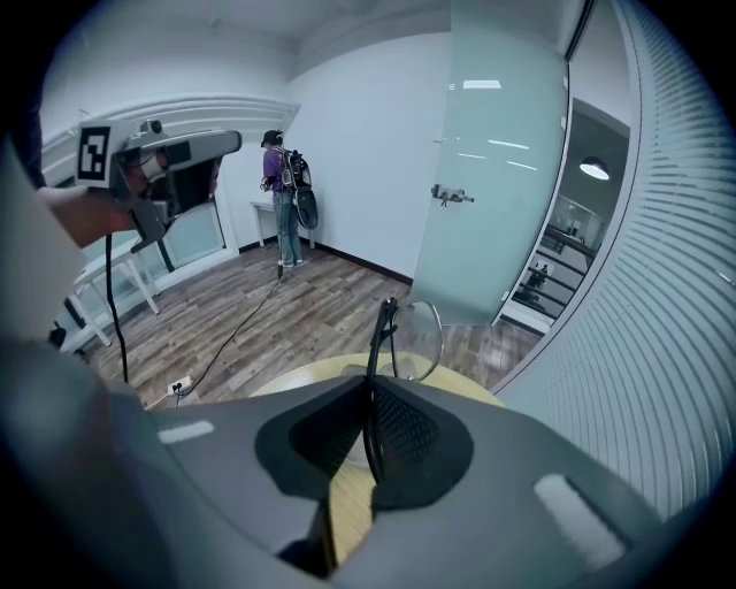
**From this vantage point, how far off is the backpack? It may not be in the frame, in which case answer none.**
1.48 metres

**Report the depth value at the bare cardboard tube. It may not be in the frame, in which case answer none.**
none

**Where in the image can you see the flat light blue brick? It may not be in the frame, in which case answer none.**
none

